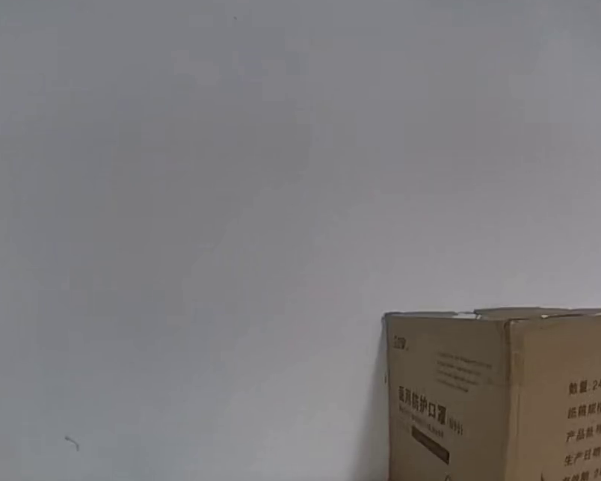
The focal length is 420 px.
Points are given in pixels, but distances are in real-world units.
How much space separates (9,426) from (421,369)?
1164mm

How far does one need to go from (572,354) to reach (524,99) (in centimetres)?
111.0

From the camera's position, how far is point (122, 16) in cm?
122.1

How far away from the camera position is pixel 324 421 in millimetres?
1105

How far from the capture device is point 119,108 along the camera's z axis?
3.834 feet

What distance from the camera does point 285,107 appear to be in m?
1.23

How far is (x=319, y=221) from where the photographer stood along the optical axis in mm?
1191

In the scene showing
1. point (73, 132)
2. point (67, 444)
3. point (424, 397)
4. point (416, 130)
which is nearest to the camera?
point (424, 397)

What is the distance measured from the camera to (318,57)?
4.188 ft

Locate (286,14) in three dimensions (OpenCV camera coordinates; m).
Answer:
(-0.039, -0.747, 1.291)

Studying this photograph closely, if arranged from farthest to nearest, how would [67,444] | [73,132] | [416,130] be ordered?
1. [416,130]
2. [73,132]
3. [67,444]

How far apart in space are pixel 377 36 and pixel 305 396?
1155 millimetres

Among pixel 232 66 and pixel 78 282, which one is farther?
pixel 232 66

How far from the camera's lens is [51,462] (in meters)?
0.97

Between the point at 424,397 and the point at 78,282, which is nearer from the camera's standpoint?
the point at 424,397

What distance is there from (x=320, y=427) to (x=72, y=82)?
1282 millimetres

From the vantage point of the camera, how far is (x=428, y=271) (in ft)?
3.98

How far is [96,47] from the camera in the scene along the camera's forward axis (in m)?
1.19

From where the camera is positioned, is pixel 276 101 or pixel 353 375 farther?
pixel 276 101

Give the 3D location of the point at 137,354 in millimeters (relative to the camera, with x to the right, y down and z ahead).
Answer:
(-442, 300, 1064)

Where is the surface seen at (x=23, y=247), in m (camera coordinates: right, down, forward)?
(-0.797, -0.007, 1.064)

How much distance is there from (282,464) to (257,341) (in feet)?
1.18

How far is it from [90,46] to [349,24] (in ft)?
2.73
